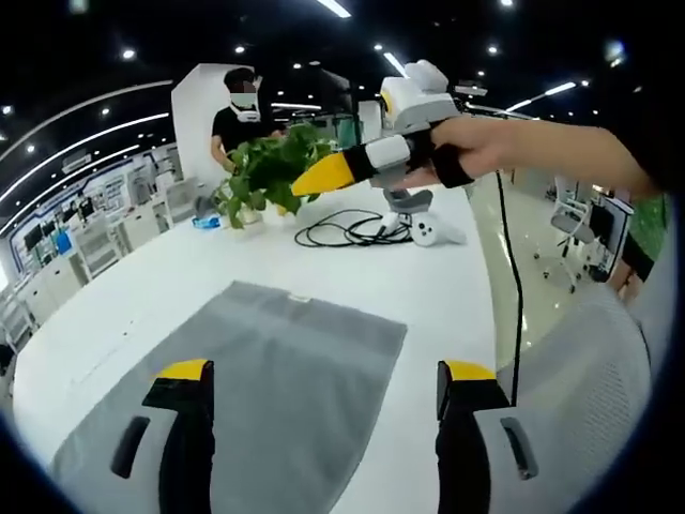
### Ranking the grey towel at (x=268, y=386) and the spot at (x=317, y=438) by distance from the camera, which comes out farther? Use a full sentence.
Of the pair the grey towel at (x=268, y=386) and the spot at (x=317, y=438), the one farther out is the grey towel at (x=268, y=386).

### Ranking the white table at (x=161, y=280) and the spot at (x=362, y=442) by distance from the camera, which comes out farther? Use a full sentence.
Of the pair the white table at (x=161, y=280) and the spot at (x=362, y=442), the one farther out is the white table at (x=161, y=280).

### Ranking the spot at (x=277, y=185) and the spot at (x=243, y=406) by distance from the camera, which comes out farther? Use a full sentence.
Of the pair the spot at (x=277, y=185) and the spot at (x=243, y=406), the one farther out is the spot at (x=277, y=185).

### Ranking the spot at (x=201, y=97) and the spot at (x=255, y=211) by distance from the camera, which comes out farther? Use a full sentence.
Of the pair the spot at (x=201, y=97) and the spot at (x=255, y=211), the one farther out is the spot at (x=201, y=97).

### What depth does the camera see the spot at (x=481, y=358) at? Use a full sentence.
The distance from the camera to the spot at (x=481, y=358) is 23.3cm.

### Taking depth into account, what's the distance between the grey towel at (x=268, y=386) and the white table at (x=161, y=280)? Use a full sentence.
The distance of the grey towel at (x=268, y=386) from the white table at (x=161, y=280) is about 46.1cm.

